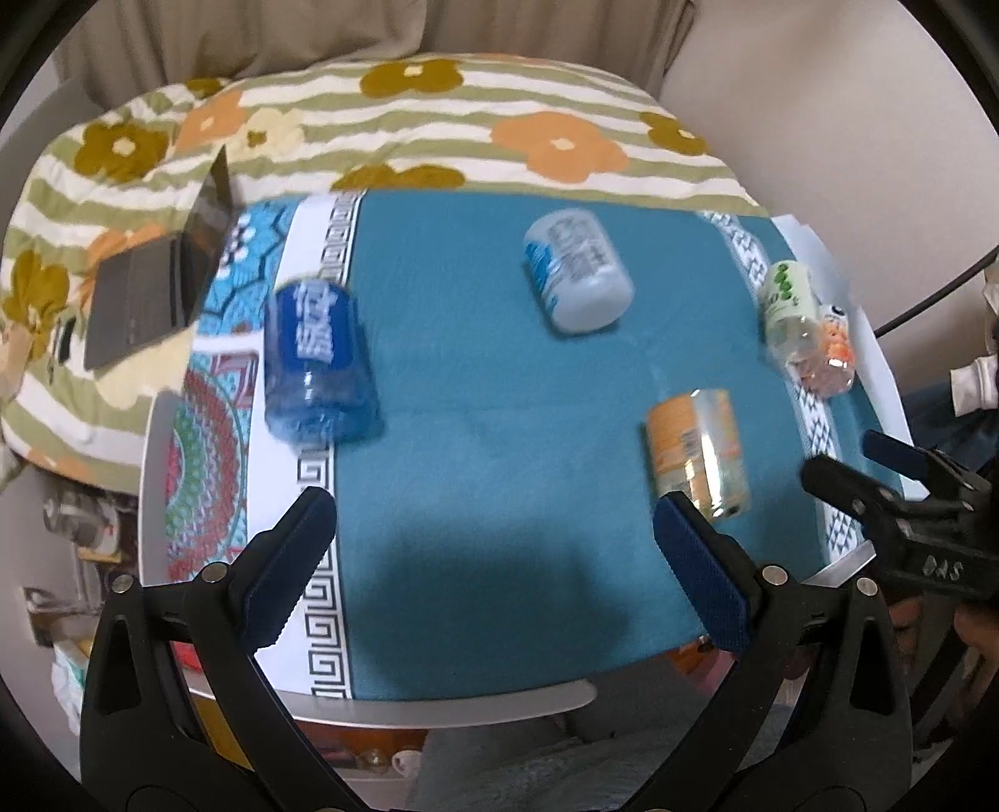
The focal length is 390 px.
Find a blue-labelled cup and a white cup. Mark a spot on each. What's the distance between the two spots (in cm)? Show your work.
Blue-labelled cup: pixel (316, 363), depth ~ 18.7 cm
White cup: pixel (579, 277), depth ~ 23.8 cm
Offset in the image plane ~ 15.9 cm
Depth offset = 23.8 - 18.7 = 5.1 cm
Total distance = sqrt(offset in the image plane**2 + depth offset**2) = sqrt(15.9**2 + 5.1**2) = 16.7 cm
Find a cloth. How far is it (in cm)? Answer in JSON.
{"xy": [487, 375], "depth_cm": 26.4}
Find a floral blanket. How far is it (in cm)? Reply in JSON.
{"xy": [436, 130], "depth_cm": 66.3}
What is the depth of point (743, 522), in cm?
24.1
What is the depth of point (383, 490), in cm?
22.3
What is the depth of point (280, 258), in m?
0.280
